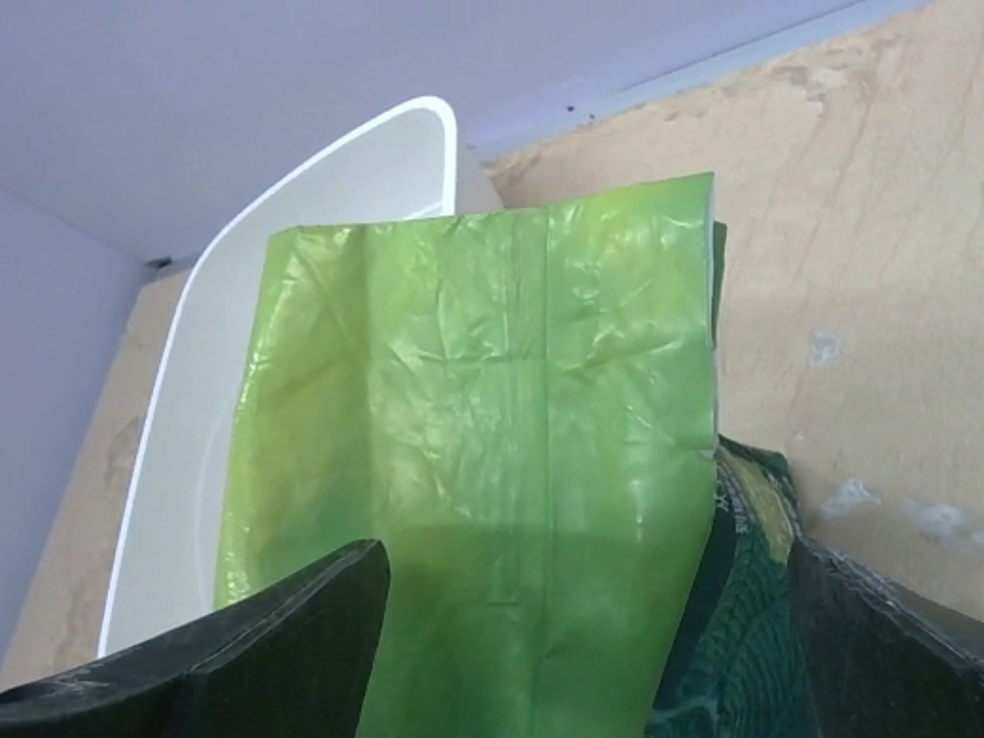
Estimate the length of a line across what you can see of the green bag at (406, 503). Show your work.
Actual size ~ 10.2 cm
Edges: (226, 503), (712, 503)
Size in pixels = 712 - 226 = 486 px
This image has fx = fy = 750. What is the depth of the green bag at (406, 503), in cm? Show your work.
Distance = focal length * actual size / size in pixels = 750 * 10.2 / 486 = 15.7 cm
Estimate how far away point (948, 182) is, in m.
0.315
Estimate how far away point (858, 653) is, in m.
0.110
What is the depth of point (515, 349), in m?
0.159
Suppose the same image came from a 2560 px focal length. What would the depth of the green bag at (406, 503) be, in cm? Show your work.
Distance = focal length * actual size / size in pixels = 2560 * 10.2 / 486 = 53.7 cm
